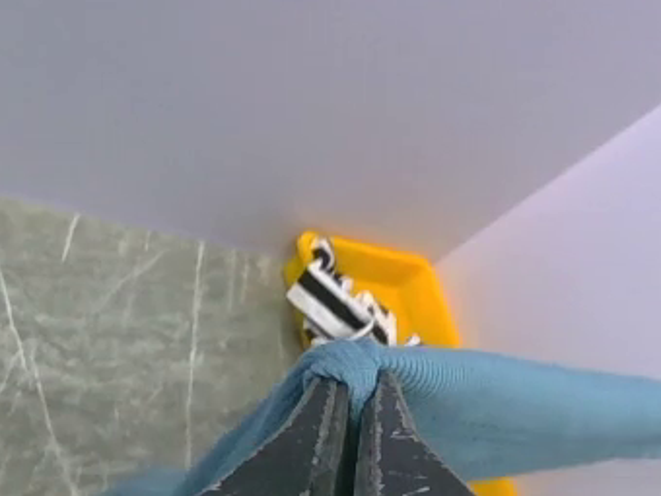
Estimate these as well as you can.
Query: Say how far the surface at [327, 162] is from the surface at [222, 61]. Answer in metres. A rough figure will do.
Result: Just about 0.19 m.
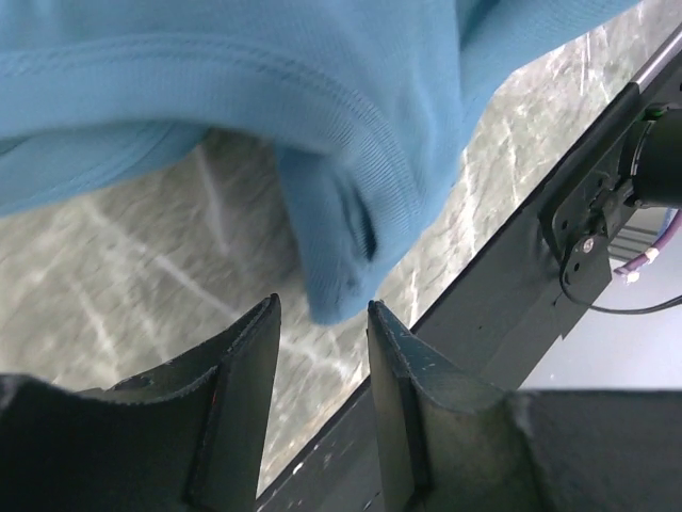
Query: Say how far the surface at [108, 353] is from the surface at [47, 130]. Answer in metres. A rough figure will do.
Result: Just about 0.08 m.
